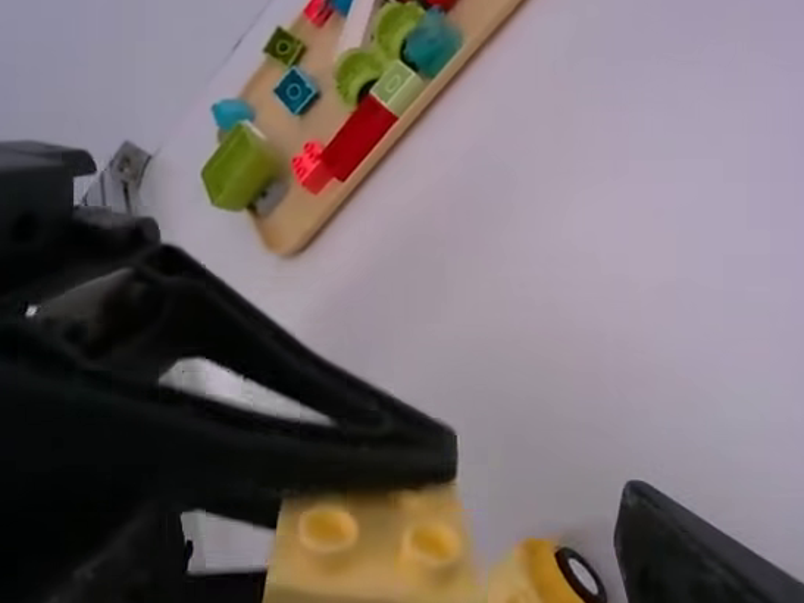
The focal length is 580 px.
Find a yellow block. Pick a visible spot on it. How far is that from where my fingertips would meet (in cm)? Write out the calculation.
Where the fingertips would meet: pixel (400, 518), depth ≈ 9.5 cm
Yellow block: pixel (371, 581), depth ≈ 7.9 cm
Ahead = object depth - fingertip depth = 7.9 - 9.5 = -1.6 cm
Right of the fingertips ≈ -0.4 cm
Down from the fingertips ≈ 0.3 cm
Distance = sqrt(ahead^2 + right^2 + down^2) = sqrt((-1.6)^2 + (-0.4)^2 + 0.3^2) = 1.7 cm
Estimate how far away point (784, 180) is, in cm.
25.4
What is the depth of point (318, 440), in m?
0.092
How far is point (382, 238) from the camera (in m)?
0.409
